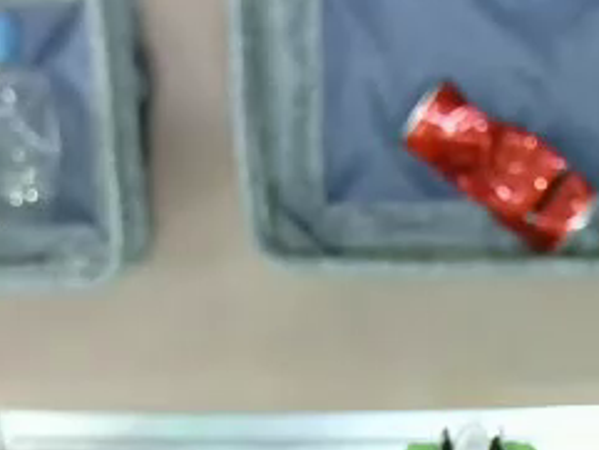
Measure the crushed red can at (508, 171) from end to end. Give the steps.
Real size ≈ 12.6 cm
Endpoints: (420, 100), (579, 228)
Apparent size = √((579 - 420)² + (228 - 100)²) = 204 px
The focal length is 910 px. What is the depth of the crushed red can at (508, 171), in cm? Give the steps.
Depth = focal length · real size / apparent size = 910 · 12.6 / 204 = 56.2 cm
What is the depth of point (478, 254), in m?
0.582
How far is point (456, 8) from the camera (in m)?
0.578
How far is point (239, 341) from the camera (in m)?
0.642
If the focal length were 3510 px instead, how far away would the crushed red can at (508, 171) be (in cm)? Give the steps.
Depth = focal length · real size / apparent size = 3510 · 12.6 / 204 = 216.8 cm
